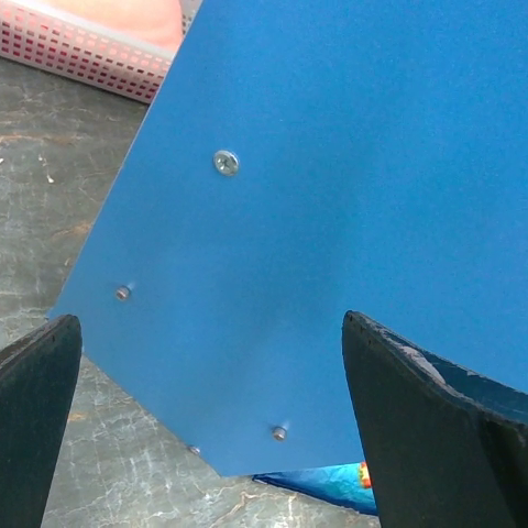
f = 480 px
Question: Relative to the hand, does the white slatted basket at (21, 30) fall on the left or right? Tell me briefly.
Answer: Left, as far as I can tell.

Question: What's the camera's distance to the white slatted basket? Tell me briefly.
Answer: 0.434 m or so.

